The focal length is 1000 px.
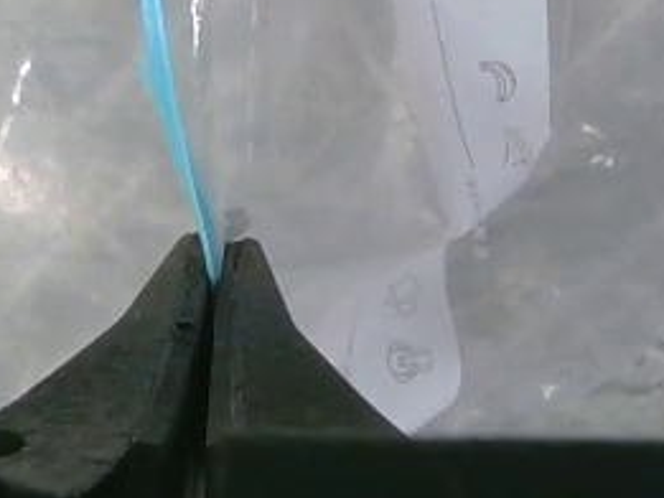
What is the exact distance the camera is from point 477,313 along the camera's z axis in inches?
14.11

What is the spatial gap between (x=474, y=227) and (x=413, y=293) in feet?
0.104

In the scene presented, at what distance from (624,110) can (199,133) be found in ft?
0.467

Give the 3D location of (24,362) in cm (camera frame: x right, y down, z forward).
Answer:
(-11.1, 4.0, 35.7)

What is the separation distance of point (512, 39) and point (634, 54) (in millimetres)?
41

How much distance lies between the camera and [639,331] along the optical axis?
1.183 feet

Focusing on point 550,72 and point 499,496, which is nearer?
point 499,496

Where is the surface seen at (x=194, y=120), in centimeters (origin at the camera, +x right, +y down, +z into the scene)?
(-4.6, -4.3, 33.2)

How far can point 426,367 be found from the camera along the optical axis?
36.3cm

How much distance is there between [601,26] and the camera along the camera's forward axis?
0.332 m

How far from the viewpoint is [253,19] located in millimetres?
326

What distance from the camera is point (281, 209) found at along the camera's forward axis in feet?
1.130

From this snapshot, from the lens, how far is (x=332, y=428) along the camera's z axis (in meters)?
0.082

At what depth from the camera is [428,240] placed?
1.157 feet

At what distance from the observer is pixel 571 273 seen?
354 mm

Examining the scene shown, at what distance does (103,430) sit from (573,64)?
283 millimetres

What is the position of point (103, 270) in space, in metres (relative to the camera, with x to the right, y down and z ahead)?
(-0.081, 0.007, 0.349)

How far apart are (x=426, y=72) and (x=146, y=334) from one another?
247 mm

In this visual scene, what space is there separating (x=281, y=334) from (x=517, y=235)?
0.835ft
